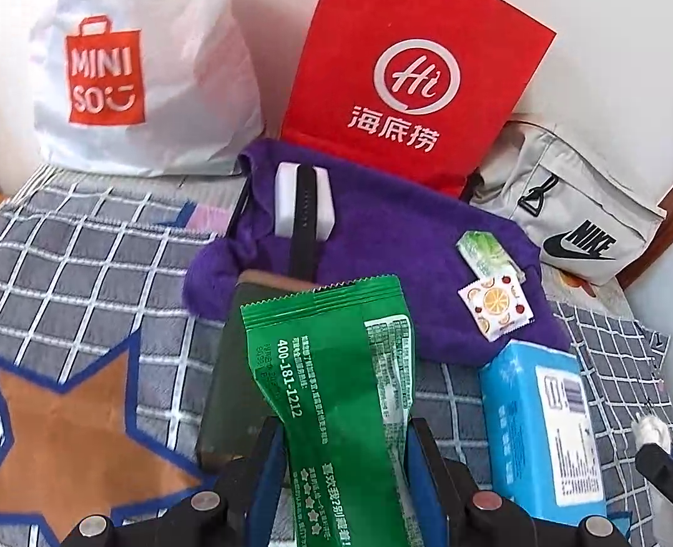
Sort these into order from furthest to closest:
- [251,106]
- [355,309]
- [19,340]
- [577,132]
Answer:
[577,132] > [251,106] > [19,340] > [355,309]

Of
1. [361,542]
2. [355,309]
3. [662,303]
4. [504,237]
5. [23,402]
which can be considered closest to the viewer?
[361,542]

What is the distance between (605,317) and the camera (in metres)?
0.47

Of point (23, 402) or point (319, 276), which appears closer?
point (23, 402)

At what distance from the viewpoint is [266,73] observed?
0.43 m

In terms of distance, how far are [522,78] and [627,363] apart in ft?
1.35

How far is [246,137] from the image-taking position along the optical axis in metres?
0.38

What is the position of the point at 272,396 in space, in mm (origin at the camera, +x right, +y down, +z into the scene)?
(-21, 39, 118)

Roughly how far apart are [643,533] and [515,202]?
1.437 feet

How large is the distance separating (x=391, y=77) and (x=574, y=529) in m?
0.38

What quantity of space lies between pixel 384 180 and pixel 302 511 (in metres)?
0.37

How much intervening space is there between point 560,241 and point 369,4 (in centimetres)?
37.9

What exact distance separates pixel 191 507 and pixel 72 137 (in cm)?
37.7

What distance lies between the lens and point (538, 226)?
0.45 meters

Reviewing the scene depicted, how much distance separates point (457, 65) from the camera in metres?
0.33

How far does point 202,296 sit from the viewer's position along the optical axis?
0.859 feet

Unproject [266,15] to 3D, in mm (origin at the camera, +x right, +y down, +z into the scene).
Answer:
(-83, -315, 382)

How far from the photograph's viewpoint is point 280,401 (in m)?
0.12

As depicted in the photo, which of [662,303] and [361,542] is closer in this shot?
[361,542]

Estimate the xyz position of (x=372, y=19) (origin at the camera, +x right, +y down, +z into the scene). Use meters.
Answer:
(0.031, -0.241, 0.302)

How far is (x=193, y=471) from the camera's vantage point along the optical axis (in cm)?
20.3

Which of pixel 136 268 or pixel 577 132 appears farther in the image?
pixel 577 132

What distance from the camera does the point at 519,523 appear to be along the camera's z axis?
0.06 meters
